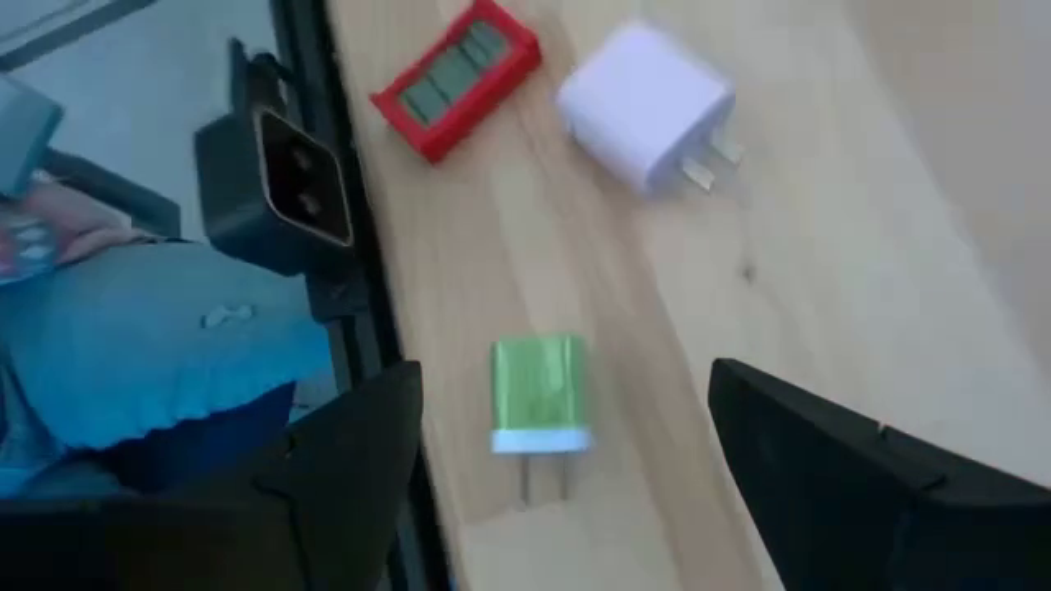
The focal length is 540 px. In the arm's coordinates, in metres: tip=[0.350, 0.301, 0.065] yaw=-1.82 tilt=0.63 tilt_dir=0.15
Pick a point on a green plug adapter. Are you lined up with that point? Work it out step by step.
Green plug adapter: at (537, 391)
Spot straight below the gripper: (615, 392)
Error right in the picture: about -0.020 m
Error up in the picture: about -0.001 m
Picture right, in the arm's axes = (cos(yaw), sin(yaw)) = (cos(-1.82), sin(-1.82)) = (-0.247, -0.969)
Picture up, in the arm's axes = (-sin(yaw), cos(yaw)) = (0.969, -0.247)
Move = error right * picture right + error up * picture up = -0.020 * (-0.247, -0.969) + (-0.001) * (0.969, -0.247) = (0.004, 0.020) m
New position = tip + move = (0.350, 0.301) + (0.004, 0.020) = (0.354, 0.321) m
Length of the move = sqrt(0.004^2 + 0.020^2) = 0.02040 m
Lined up (within 0.02 m)? 0.02040 >= 0.02, so no
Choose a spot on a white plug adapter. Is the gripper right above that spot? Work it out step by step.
White plug adapter: at (644, 102)
Spot straight below the gripper: (615, 392)
Error right in the picture: about 0.015 m
Error up in the picture: about 0.091 m
Picture right, in the arm's axes = (cos(yaw), sin(yaw)) = (cos(-1.82), sin(-1.82)) = (-0.247, -0.969)
Picture up, in the arm's axes = (-sin(yaw), cos(yaw)) = (0.969, -0.247)
Move = error right * picture right + error up * picture up = 0.015 * (-0.247, -0.969) + 0.091 * (0.969, -0.247) = (0.084, -0.037) m
New position = tip + move = (0.350, 0.301) + (0.084, -0.037) = (0.434, 0.264) m
Length of the move = sqrt(0.084^2 + (-0.037)^2) = 0.092 m
Lined up (within 0.02 m)? 0.092 >= 0.02, so no
